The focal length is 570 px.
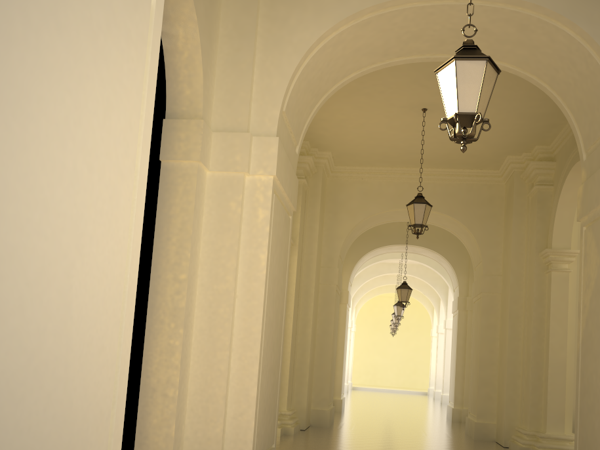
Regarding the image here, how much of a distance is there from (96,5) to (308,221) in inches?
450

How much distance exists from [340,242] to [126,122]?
12.0m

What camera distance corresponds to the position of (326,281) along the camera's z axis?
14509mm

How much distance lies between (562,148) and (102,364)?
1163 centimetres

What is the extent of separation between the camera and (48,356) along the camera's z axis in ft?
7.18

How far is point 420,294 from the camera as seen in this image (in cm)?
3494

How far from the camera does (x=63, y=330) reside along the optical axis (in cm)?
229

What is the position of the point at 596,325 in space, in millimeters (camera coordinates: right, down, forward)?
(3283, 1105, 6200)

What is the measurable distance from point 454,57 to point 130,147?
8.69 feet

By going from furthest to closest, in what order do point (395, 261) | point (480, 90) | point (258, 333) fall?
point (395, 261) > point (258, 333) > point (480, 90)

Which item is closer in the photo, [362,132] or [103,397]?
[103,397]

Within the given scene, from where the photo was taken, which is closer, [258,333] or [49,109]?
[49,109]

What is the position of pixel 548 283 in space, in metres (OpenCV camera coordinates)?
(5.23, 1.21, 11.93)

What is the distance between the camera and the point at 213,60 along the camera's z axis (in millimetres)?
6495

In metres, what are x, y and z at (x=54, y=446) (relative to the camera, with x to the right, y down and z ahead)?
(-0.98, 0.88, 2.21)

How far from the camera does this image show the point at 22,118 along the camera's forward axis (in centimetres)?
208

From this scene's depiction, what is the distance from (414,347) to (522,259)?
27.7 m

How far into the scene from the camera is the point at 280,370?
279 inches

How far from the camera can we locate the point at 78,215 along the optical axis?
2421 millimetres

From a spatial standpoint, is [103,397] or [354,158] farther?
[354,158]

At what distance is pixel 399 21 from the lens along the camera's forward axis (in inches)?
276

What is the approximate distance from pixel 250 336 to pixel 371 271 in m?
22.5

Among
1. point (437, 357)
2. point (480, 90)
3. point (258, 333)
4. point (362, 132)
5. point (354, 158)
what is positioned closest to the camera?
point (480, 90)
